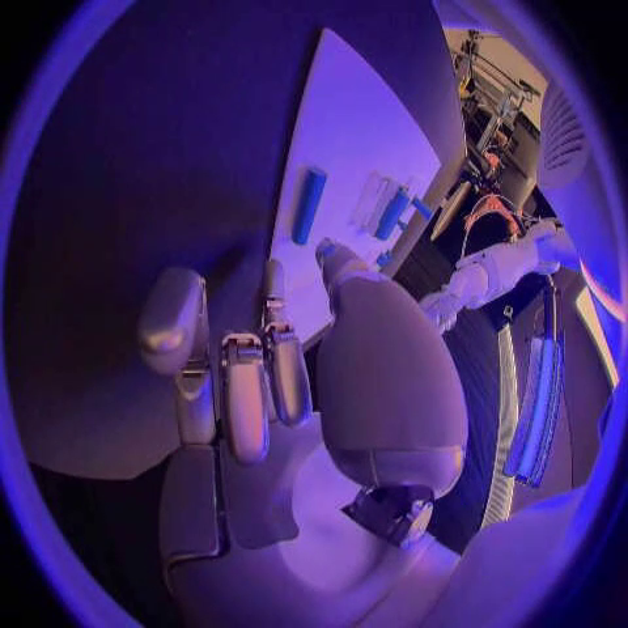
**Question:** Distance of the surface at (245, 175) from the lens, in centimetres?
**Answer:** 8.8 centimetres.

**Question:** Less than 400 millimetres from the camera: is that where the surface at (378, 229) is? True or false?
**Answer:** True.

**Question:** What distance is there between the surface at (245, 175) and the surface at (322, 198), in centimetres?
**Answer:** 7.2 centimetres.

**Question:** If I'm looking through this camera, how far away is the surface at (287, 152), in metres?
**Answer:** 0.095 metres.

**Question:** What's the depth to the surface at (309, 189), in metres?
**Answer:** 0.109 metres.

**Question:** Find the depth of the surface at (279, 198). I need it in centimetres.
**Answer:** 11.4 centimetres.

